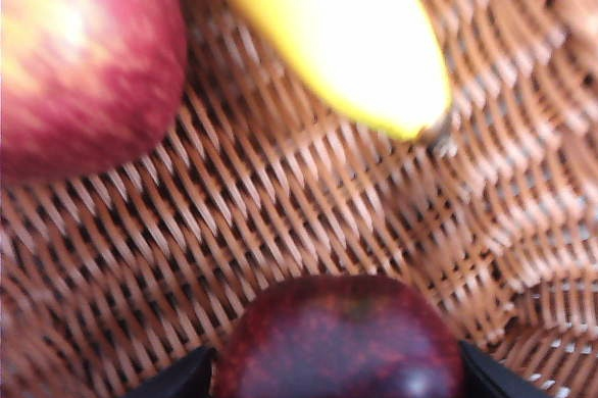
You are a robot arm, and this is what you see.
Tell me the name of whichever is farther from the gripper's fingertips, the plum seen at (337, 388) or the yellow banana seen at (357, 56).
the yellow banana
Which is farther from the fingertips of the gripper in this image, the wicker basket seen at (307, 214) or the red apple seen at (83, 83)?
the red apple
